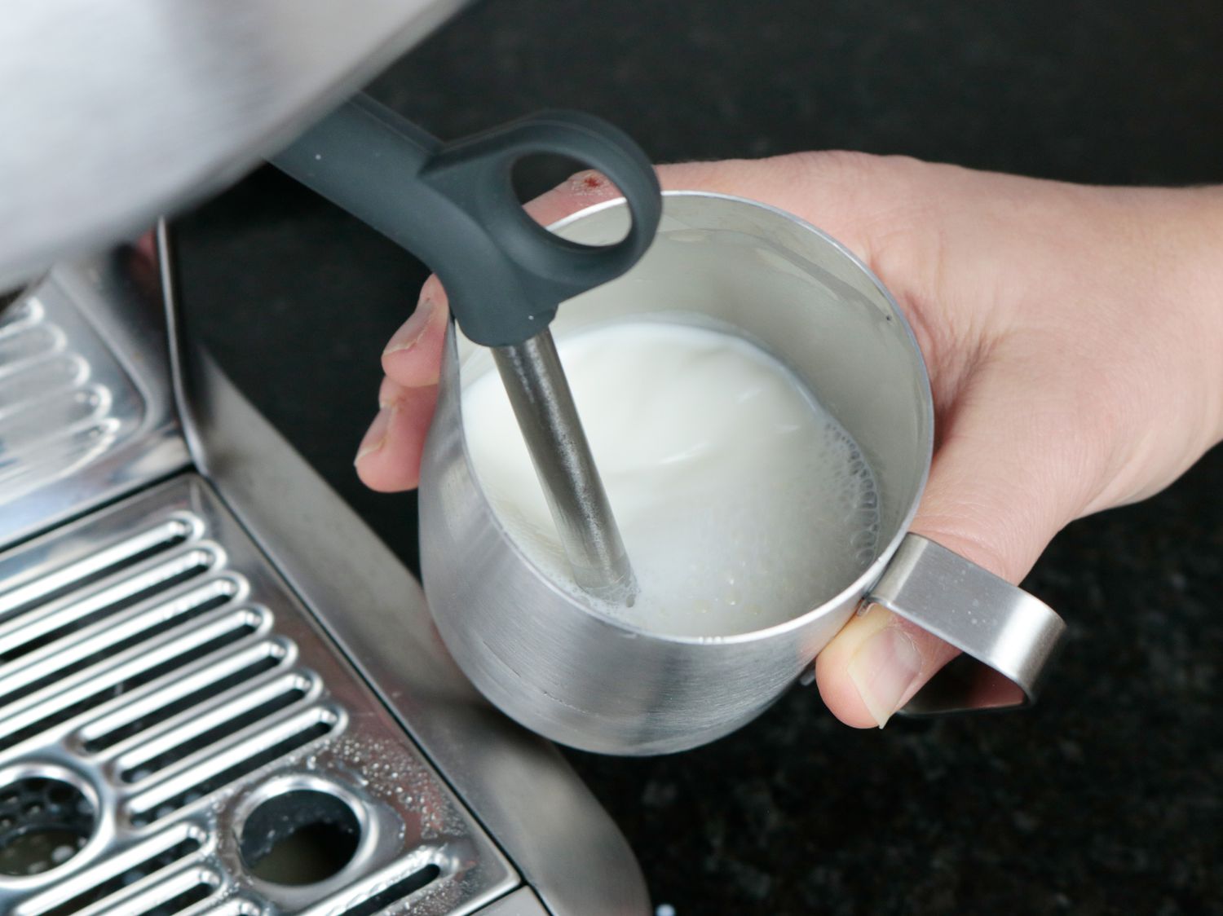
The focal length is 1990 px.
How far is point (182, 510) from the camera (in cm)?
42.8
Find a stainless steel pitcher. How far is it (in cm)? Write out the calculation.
Location: (757, 667)
Edges: (493, 701), (914, 339)
Size in the image = sqrt((914 - 493)**2 + (701 - 339)**2) = 555 px
Actual size ~ 10.1 cm
Distance = focal length * actual size / size in the image = 1990 * 10.1 / 555 = 36.2 cm
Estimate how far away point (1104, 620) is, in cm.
47.1
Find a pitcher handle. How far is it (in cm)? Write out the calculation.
Location: (971, 627)
Edges: (898, 549), (1035, 696)
Size in the image = sqrt((1035 - 898)**2 + (696 - 549)**2) = 201 px
Actual size ~ 3.5 cm
Distance = focal length * actual size / size in the image = 1990 * 3.5 / 201 = 34.7 cm
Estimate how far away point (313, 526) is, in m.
0.43
